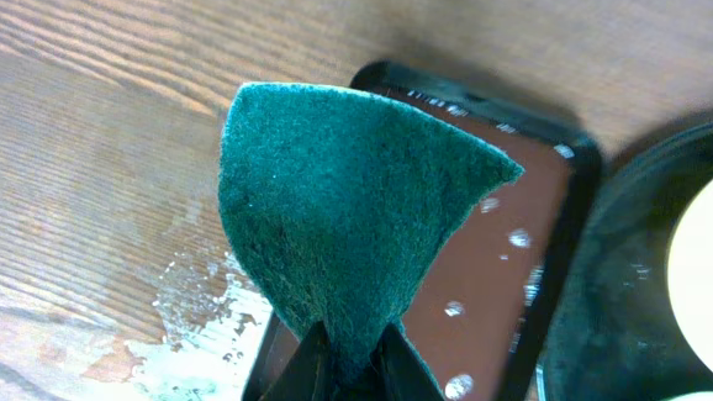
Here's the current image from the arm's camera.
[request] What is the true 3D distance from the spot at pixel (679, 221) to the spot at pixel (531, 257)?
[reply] It's about 124 mm.
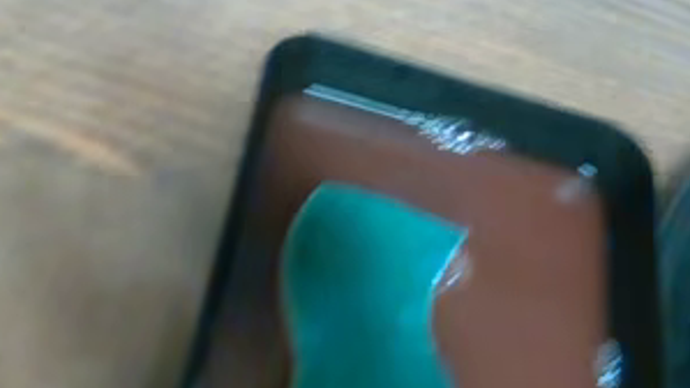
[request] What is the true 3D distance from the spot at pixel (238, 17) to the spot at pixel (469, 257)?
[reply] It's about 170 mm.
